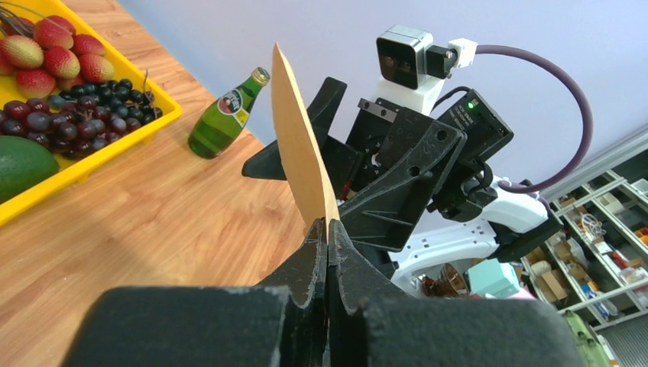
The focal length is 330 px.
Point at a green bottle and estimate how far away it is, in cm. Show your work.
Pixel: (219, 126)
Edges: (218, 99), (244, 125)
Apparent span = √((244 − 218)² + (125 − 99)²) = 37 px
Real span ≈ 5.7 cm
Depth = focal length × real span / apparent span = 330 × 5.7 / 37 = 50.8 cm
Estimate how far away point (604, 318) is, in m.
3.450
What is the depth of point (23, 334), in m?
0.287
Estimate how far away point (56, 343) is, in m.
0.298
